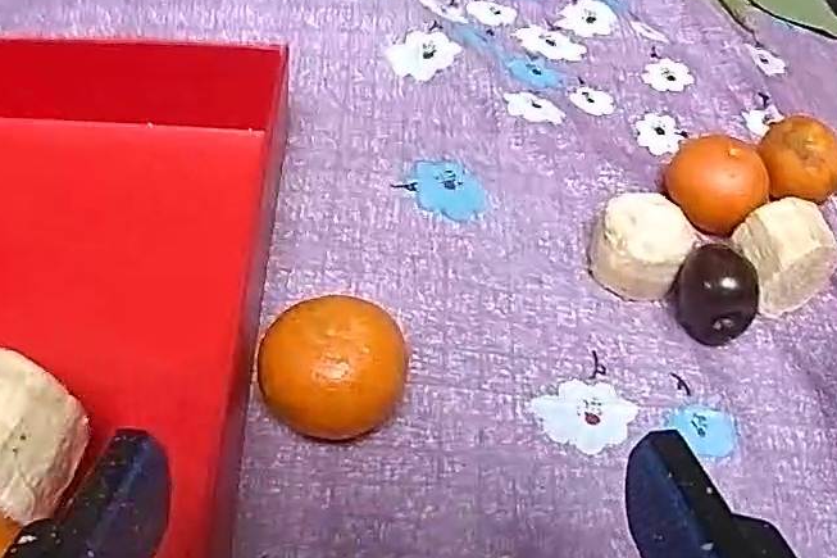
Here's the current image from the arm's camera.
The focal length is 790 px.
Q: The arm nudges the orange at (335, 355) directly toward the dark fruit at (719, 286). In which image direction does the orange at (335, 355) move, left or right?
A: Right.
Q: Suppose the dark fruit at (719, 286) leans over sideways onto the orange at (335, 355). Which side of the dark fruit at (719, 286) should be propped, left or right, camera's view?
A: Left.
